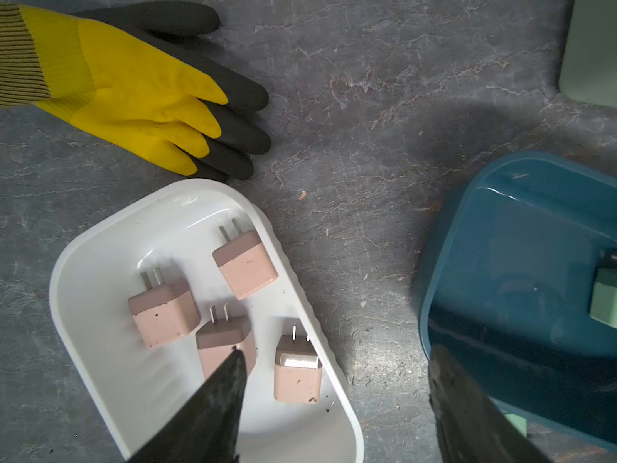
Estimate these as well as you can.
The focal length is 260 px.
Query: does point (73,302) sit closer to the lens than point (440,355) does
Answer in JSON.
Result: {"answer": false}
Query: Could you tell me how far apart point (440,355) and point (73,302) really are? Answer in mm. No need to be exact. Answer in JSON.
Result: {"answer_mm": 249}
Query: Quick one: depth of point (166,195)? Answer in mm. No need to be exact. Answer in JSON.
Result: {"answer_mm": 184}
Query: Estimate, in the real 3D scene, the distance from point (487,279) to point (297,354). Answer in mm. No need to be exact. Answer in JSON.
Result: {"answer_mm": 183}
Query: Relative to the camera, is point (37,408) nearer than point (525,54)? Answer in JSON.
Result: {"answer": false}
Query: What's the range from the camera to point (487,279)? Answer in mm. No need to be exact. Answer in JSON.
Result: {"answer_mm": 226}
